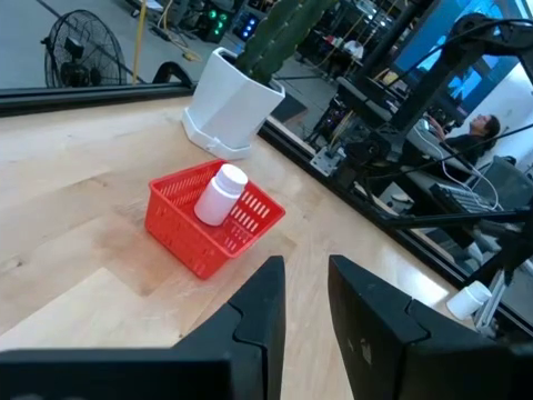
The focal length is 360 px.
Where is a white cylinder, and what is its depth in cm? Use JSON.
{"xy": [221, 193], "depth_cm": 41.7}
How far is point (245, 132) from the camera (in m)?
0.603
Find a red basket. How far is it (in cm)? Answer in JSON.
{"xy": [202, 245], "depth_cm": 35.3}
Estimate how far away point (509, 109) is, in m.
4.894
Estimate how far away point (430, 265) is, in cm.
78.4
